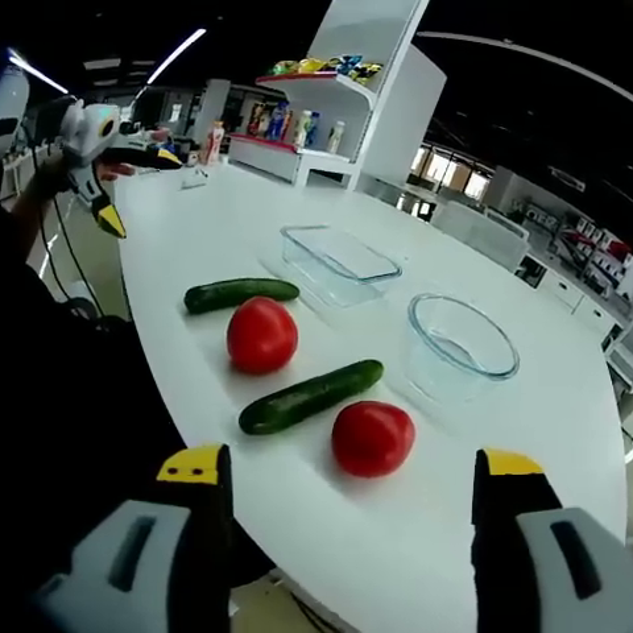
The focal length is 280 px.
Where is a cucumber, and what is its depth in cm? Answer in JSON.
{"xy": [288, 408], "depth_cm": 21.5}
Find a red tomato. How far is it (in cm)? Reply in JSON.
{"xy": [261, 329], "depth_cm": 23.9}
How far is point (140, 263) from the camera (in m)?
0.339
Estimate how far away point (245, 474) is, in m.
0.180
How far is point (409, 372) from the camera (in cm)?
34.2
